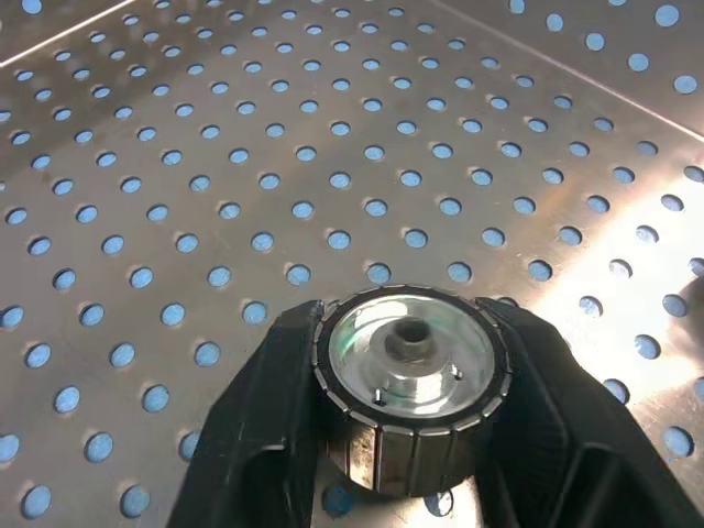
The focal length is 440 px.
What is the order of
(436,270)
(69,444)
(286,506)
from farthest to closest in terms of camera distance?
(436,270), (69,444), (286,506)

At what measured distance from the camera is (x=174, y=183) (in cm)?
15.1

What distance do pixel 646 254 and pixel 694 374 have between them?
38 millimetres

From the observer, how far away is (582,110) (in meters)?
0.164

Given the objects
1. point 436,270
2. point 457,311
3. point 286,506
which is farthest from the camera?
point 436,270

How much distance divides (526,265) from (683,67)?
0.109 metres

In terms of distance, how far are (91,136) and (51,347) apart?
85 mm

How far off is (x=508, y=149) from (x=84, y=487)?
0.165 m

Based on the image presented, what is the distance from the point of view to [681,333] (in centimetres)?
11.8

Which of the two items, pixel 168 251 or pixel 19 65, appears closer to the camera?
pixel 168 251

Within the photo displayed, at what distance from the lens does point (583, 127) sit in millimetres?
161

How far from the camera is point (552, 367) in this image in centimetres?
6.8

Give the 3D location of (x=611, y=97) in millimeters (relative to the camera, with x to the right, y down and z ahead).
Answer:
(103, -64, 165)

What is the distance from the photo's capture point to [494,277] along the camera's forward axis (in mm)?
130

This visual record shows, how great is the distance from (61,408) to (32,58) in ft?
0.523

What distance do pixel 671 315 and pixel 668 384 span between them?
0.022 meters

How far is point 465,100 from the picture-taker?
169 millimetres

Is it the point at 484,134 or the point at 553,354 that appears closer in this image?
the point at 553,354

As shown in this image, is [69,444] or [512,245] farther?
[512,245]

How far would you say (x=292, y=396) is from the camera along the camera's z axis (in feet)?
0.208

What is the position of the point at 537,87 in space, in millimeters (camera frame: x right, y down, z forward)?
(77, -70, 171)

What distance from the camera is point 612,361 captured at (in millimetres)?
115

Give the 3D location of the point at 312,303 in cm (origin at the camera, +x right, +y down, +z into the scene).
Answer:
(-0.7, 0.9, 9.4)
